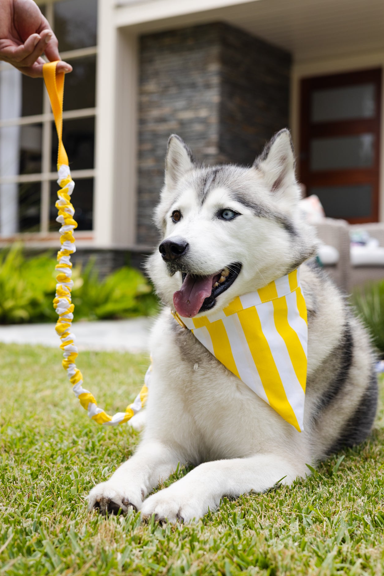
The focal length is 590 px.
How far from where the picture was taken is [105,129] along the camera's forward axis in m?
8.90

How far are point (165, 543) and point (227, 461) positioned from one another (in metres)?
0.48

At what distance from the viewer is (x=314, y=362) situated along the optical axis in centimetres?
217

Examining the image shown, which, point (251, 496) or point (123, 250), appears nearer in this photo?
point (251, 496)

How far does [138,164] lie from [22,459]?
753 cm

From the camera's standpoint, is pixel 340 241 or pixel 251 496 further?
pixel 340 241

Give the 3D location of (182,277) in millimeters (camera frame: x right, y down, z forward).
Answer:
(-33, -37, 2107)

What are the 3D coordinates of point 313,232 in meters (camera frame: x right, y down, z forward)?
(0.46, -0.21, 2.24)

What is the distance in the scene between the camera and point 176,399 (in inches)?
81.7

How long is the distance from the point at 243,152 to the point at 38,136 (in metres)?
3.48

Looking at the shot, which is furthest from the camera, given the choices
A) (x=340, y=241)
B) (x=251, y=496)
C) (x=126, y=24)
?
(x=126, y=24)

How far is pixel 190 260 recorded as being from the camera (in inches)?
75.3

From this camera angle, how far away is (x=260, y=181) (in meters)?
2.21

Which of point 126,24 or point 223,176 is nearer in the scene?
point 223,176

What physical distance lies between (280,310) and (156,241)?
672 cm

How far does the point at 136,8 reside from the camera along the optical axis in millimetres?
8555

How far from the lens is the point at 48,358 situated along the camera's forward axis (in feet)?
15.4

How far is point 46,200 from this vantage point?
973 cm

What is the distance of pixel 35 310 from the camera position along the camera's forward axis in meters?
7.34

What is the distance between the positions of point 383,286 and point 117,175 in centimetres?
502

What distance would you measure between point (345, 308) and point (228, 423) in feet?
2.53

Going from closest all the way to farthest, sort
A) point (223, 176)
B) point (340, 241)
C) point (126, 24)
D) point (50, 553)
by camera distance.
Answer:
point (50, 553) → point (223, 176) → point (340, 241) → point (126, 24)

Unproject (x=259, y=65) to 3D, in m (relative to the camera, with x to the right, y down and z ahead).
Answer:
(1.06, -3.51, 9.32)
